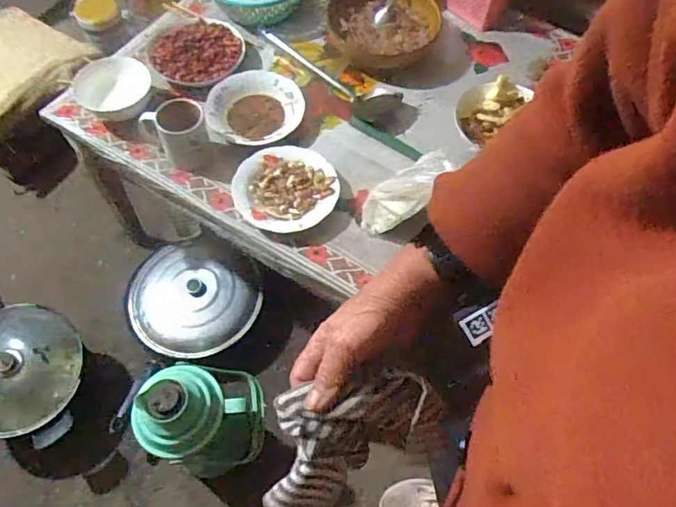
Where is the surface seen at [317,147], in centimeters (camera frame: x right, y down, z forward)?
(-3.7, -18.7, 93.3)

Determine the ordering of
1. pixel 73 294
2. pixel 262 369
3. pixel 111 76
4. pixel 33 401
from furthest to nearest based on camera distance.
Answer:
pixel 73 294 > pixel 262 369 > pixel 33 401 > pixel 111 76

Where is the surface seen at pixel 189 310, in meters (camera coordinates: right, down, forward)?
(-0.330, 0.128, 1.172)

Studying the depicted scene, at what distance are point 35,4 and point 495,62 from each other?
1824 millimetres

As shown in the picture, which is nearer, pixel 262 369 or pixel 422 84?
pixel 422 84

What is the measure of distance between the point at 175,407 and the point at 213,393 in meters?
0.083

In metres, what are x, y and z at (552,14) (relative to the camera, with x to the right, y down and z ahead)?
(0.471, -0.525, 1.155)

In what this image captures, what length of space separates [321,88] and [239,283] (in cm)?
47.9

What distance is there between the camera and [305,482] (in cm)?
43.1

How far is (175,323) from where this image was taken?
116.7 cm

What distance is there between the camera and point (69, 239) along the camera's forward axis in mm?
1384

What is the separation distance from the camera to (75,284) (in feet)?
4.500

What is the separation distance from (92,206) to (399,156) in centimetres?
89.2

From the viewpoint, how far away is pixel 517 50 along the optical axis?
1.092m

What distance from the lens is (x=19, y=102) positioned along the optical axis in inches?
50.32

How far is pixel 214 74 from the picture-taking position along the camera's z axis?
98.6 centimetres

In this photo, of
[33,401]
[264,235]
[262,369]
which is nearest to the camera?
[264,235]

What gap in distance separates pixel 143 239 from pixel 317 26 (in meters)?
0.715

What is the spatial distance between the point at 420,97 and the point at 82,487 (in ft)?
3.398

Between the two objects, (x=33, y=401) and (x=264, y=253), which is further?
(x=33, y=401)

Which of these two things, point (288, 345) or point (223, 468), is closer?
point (223, 468)

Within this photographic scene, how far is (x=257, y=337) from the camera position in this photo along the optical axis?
47.90 inches

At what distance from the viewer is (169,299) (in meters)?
1.192
